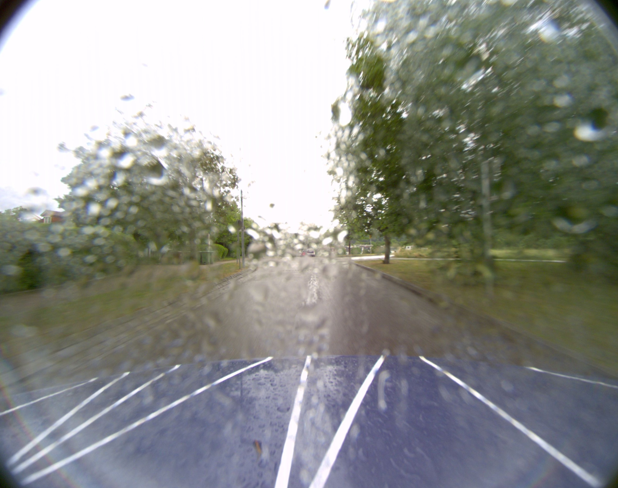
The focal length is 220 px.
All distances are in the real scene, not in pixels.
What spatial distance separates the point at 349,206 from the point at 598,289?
10.7 meters

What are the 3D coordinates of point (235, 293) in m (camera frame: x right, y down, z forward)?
(-2.54, 1.73, 7.59)

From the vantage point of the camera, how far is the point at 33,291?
24.5 feet

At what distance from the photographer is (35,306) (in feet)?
20.0

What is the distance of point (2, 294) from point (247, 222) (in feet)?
98.4

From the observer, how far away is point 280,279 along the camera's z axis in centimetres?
1049

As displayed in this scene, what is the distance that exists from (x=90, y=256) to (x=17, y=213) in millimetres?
42472

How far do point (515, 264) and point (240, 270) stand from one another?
53.6 feet

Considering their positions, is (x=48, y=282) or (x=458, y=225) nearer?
(x=458, y=225)

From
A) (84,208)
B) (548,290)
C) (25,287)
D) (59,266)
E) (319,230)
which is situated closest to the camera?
(548,290)

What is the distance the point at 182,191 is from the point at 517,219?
9.02 m

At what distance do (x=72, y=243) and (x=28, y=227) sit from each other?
1201mm

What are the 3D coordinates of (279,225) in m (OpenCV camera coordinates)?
(-5.33, -3.42, 39.69)

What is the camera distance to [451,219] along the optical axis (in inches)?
237

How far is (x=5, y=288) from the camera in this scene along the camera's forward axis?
22.0ft

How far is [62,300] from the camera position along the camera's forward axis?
6.63 m

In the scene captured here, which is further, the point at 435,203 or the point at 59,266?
the point at 59,266

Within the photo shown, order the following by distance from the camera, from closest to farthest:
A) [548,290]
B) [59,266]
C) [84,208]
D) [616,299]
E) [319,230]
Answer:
[616,299]
[548,290]
[59,266]
[84,208]
[319,230]

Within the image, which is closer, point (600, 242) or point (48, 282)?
point (48, 282)

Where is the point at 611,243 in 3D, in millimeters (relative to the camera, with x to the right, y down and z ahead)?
(11903, -11, 8546)

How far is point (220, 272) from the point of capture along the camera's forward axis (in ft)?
37.4

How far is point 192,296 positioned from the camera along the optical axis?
6.68 meters

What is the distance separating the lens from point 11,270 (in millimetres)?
6677
